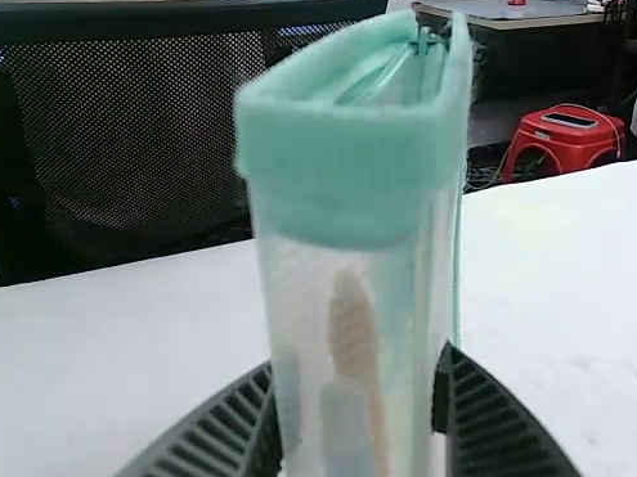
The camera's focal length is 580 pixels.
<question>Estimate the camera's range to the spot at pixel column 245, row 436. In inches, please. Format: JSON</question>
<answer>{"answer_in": 4.0}</answer>
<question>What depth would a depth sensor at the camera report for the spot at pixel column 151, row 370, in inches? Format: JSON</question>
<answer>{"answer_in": 14.2}</answer>
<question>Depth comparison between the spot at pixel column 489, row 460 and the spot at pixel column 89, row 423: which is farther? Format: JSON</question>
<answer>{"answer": "spot at pixel column 89, row 423"}</answer>
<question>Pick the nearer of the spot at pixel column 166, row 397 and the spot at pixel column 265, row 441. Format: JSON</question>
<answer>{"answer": "spot at pixel column 265, row 441"}</answer>
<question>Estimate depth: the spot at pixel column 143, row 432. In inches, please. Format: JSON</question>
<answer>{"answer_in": 12.4}</answer>
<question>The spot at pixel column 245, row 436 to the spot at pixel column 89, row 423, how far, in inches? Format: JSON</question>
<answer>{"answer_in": 10.3}</answer>
